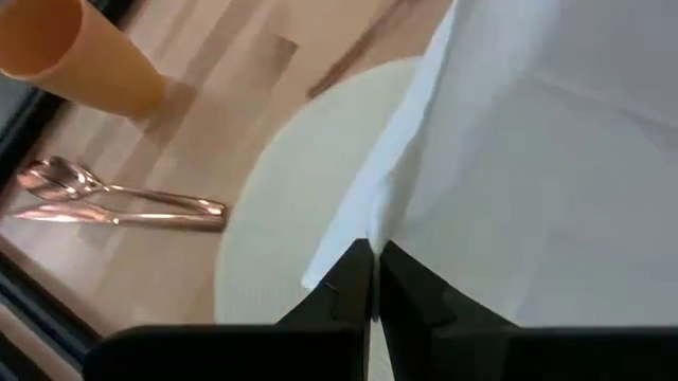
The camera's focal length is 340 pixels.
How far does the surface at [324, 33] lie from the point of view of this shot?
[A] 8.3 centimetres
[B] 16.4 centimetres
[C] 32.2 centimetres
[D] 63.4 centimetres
C
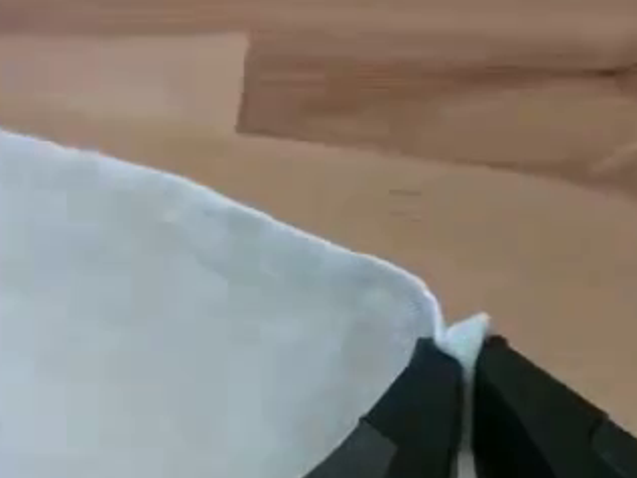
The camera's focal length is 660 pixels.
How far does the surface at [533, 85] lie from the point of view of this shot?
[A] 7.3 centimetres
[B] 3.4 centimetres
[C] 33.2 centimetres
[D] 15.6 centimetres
D
